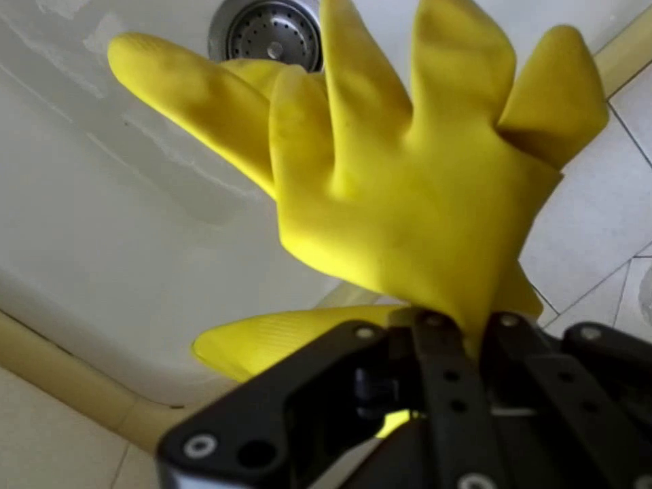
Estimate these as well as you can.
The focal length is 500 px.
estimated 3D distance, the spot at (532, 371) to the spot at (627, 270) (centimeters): 30.9
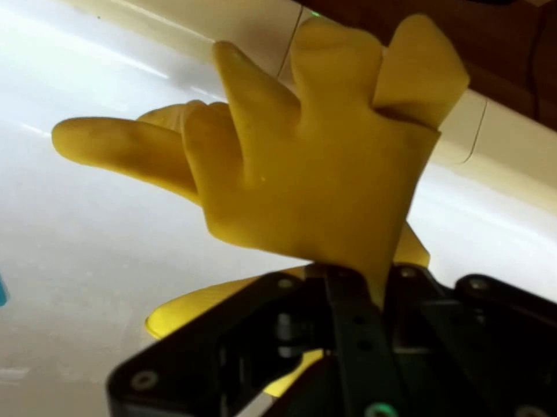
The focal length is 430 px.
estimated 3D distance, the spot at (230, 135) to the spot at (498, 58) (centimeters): 155.0
